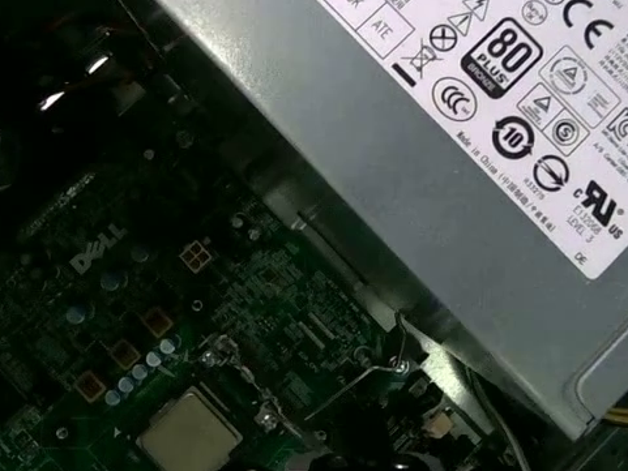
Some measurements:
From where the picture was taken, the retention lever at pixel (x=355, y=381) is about 22.1cm away.
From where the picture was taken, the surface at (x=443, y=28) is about 8.1cm away.
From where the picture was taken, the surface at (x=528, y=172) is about 8.0cm away.
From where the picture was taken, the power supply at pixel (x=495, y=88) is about 8.1cm away.
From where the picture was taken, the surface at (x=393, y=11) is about 8.0cm away.
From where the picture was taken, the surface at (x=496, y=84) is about 8.1cm away.
